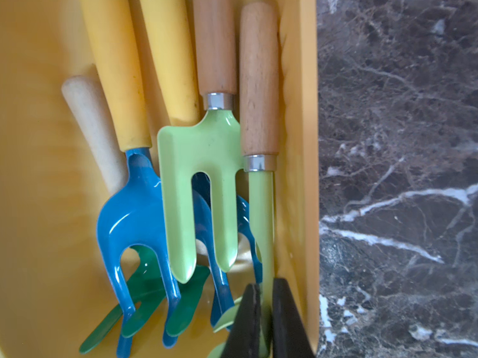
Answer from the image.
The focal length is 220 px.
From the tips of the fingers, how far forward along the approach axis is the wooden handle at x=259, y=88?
Approx. 5.2 cm.

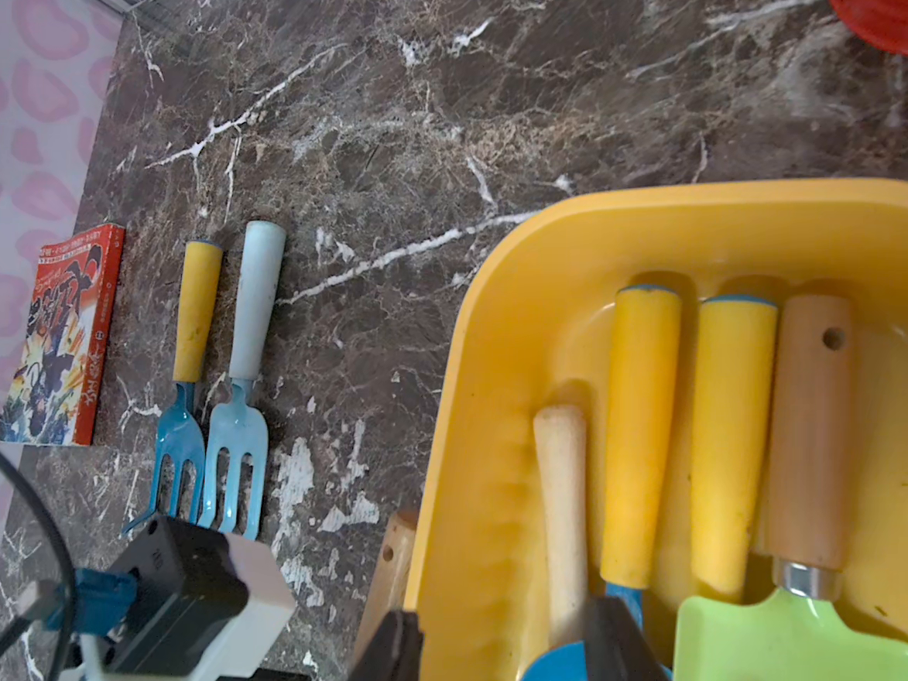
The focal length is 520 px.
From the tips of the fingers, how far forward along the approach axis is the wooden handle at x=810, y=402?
Approx. 7.7 cm.

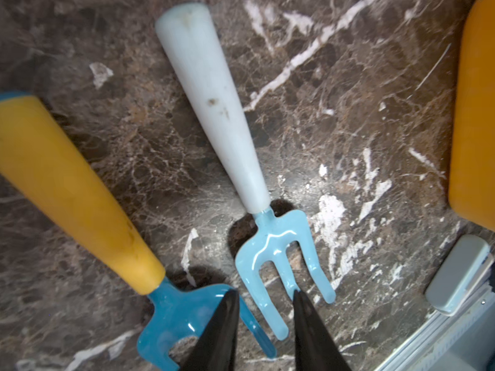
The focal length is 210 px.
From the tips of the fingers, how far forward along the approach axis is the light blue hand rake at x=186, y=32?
Approx. 4.3 cm.

